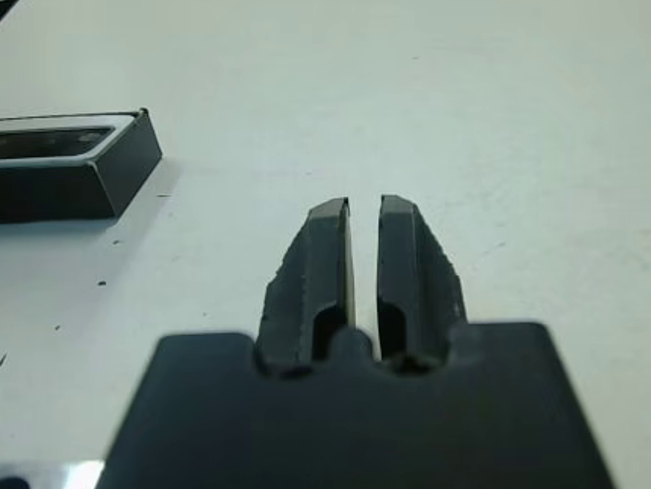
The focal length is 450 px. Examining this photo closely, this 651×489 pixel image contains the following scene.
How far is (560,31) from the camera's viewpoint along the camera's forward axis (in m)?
0.30

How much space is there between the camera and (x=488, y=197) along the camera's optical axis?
0.533ft

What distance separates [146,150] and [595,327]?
0.18 meters

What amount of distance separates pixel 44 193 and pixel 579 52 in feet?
0.97

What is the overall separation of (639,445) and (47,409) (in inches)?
5.32

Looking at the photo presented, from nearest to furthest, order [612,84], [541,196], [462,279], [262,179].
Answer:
[462,279], [541,196], [262,179], [612,84]

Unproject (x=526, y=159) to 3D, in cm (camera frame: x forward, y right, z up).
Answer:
(18.0, 8.4, 3.5)

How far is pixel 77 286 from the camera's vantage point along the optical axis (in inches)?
5.80

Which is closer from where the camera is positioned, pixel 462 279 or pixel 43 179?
pixel 462 279

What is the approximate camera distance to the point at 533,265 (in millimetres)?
134

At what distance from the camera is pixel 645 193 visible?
0.510 feet

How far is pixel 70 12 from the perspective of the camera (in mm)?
457

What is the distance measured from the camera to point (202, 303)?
0.14 m

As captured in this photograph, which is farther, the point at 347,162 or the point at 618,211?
the point at 347,162

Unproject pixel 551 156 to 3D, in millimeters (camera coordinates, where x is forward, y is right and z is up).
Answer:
(179, 94, 37)

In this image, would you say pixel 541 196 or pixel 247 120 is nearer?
pixel 541 196

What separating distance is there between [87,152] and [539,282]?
157mm

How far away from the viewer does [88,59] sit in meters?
0.33

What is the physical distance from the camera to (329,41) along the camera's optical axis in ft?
1.05

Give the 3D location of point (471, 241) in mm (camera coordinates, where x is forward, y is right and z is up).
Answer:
(146, 48, 1)

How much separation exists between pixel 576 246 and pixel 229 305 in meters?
0.11

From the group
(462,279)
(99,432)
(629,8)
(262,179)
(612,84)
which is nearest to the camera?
(99,432)

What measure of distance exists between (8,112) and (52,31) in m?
0.19
